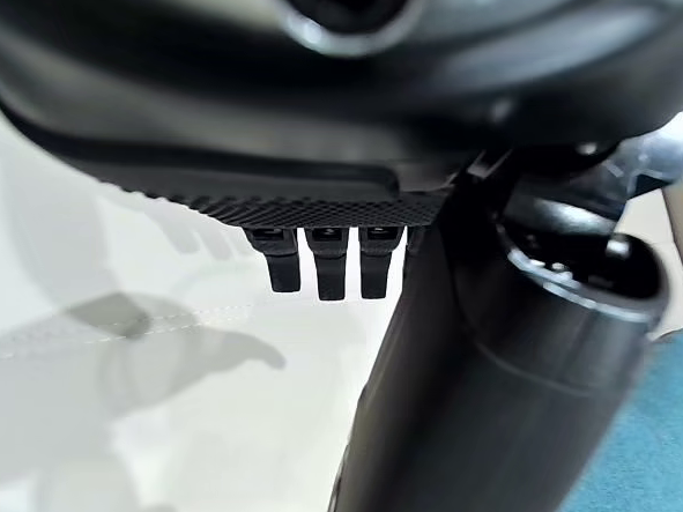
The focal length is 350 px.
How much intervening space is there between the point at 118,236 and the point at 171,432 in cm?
13.0

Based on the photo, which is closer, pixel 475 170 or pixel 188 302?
pixel 475 170

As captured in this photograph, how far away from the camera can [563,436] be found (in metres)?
0.06

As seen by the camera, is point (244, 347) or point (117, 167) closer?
point (117, 167)

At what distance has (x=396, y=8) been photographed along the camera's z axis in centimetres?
4.7

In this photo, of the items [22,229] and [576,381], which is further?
[22,229]

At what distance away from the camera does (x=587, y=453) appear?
69mm

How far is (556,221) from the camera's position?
2.35 inches

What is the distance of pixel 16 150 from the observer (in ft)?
0.72

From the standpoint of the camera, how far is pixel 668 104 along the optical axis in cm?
5.2

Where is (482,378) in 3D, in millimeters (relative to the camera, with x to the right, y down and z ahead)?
(26, 22, 61)

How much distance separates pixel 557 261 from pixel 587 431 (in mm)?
35

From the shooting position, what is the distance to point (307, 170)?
66mm

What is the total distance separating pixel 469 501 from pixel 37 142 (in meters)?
0.11

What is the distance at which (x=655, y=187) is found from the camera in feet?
0.21

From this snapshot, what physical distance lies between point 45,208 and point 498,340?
10.36 inches

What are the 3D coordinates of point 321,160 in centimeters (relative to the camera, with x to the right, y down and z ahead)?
(-0.3, -1.7, 6.3)

